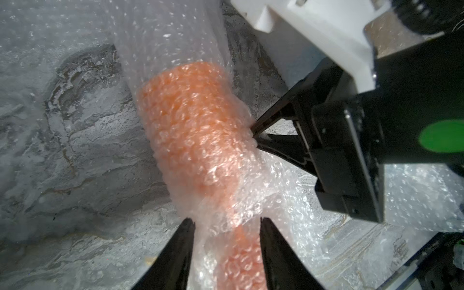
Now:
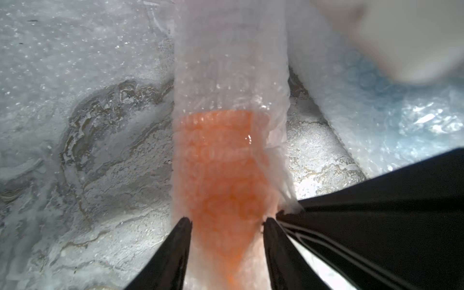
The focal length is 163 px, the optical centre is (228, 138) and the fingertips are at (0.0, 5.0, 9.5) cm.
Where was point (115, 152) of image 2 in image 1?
[106, 105]
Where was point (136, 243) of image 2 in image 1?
[123, 190]
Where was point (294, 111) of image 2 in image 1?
[267, 87]
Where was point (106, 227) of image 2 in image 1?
[92, 174]
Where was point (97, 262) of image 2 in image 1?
[80, 208]
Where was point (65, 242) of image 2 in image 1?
[45, 188]
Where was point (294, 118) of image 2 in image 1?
[267, 92]
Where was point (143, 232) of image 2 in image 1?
[130, 180]
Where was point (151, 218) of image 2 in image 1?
[139, 168]
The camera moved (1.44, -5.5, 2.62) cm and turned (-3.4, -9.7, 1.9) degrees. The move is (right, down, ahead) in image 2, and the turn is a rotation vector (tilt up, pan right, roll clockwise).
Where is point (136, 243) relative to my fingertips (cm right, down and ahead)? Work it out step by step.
Same point in image 1: (123, 190)
Lens distortion: small
Corrected for the turn = (123, 190) rotated by (3.4, 9.7, -1.9) degrees = (161, 178)
Disparity in y = 178 - 243 = -65 px
Pixels from centre = 178 - 138 = 40 px
Depth = (focal length × move down - pixels from centre × move ahead) / disparity = (163 × (-5.5) - 40 × 2.62) / (-65) = (-896.5 - 104.8) / (-65) = -1001.3 / (-65) = 15.4 cm
Right of the camera ≈ -8.8 cm
Down from the camera ≈ 9.4 cm
From the fingertips = (right, down, depth) - fingertips = (-8.8, 9.4, 15.4) - (0.0, 5.0, 9.5) = (-8.8, 4.4, 5.9) cm
Would the fingertips close on that exact spot? no
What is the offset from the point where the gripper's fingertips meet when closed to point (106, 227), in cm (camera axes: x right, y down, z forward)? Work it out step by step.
Same point in image 1: (92, 174)
Lens distortion: small
Corrected for the turn = (92, 174) rotated by (3.4, 9.7, -1.9) degrees = (135, 164)
Disparity in y = 164 - 227 = -63 px
Pixels from centre = 164 - 138 = 26 px
Depth = (focal length × move down - pixels from centre × move ahead) / disparity = (163 × (-5.5) - 26 × 2.62) / (-63) = (-896.5 - 68.12) / (-63) = -964.62 / (-63) = 15.3 cm
Right of the camera ≈ -11.5 cm
Down from the camera ≈ 7.9 cm
From the fingertips = (right, down, depth) - fingertips = (-11.5, 7.9, 15.3) - (0.0, 5.0, 9.5) = (-11.5, 2.9, 5.8) cm
Would the fingertips close on that exact spot? no
